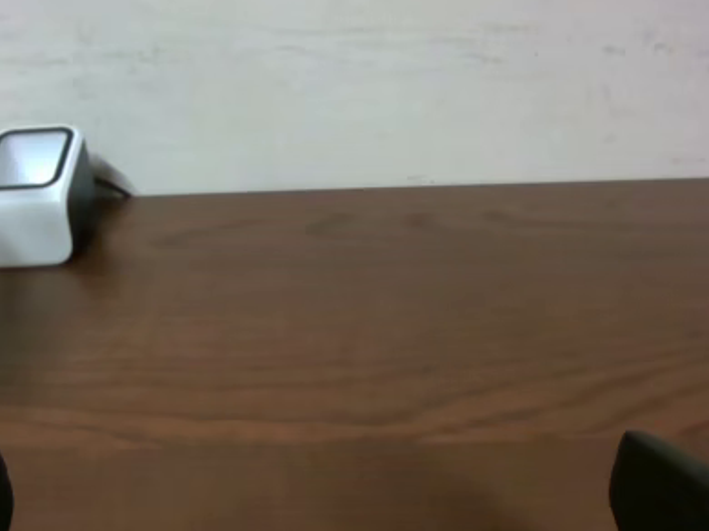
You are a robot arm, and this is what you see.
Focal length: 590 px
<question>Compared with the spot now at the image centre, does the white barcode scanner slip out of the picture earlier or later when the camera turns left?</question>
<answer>Later.</answer>
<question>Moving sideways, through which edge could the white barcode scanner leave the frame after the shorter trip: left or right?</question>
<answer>Left.</answer>
